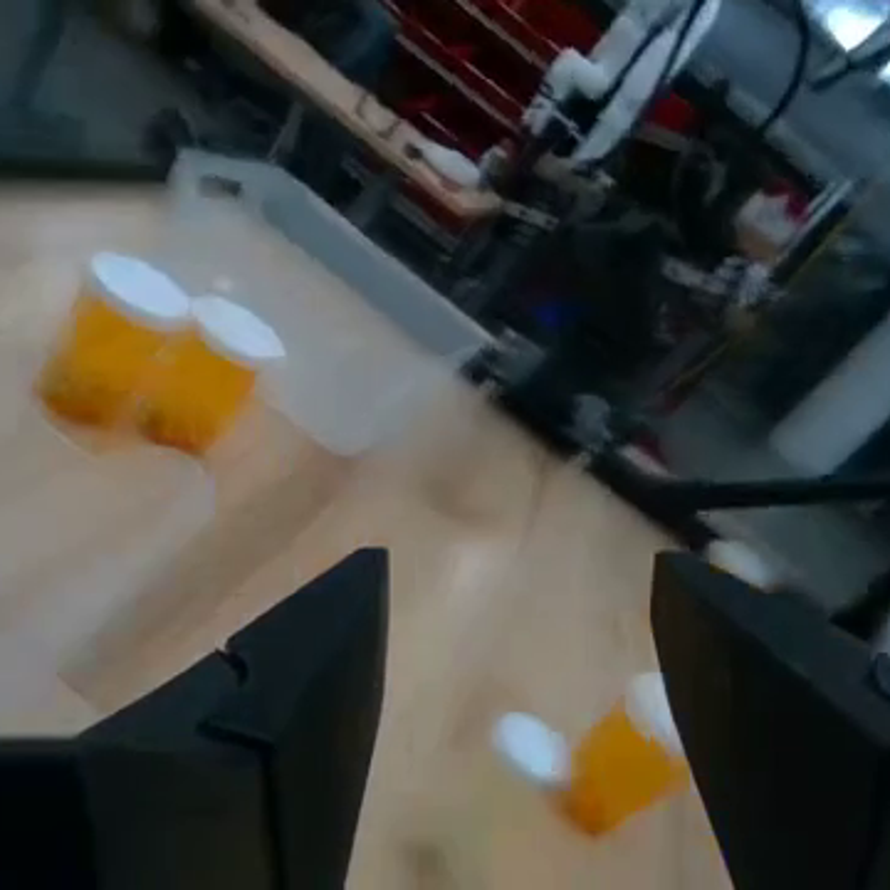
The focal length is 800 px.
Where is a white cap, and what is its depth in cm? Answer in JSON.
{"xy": [236, 332], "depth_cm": 36.3}
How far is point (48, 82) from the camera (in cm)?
311.9
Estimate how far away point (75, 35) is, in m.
3.82
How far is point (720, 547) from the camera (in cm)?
61.1
